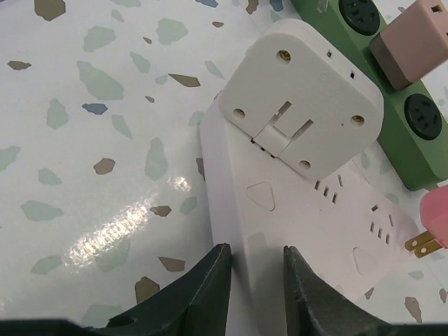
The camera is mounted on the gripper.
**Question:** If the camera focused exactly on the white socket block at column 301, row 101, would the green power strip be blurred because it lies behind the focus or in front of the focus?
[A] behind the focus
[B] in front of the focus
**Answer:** A

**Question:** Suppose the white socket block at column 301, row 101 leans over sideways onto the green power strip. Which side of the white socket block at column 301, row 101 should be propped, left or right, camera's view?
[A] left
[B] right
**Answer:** B

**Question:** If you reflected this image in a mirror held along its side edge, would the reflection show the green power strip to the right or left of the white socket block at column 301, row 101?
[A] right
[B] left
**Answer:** B

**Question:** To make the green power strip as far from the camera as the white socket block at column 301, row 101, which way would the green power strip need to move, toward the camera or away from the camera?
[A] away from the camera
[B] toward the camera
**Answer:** B

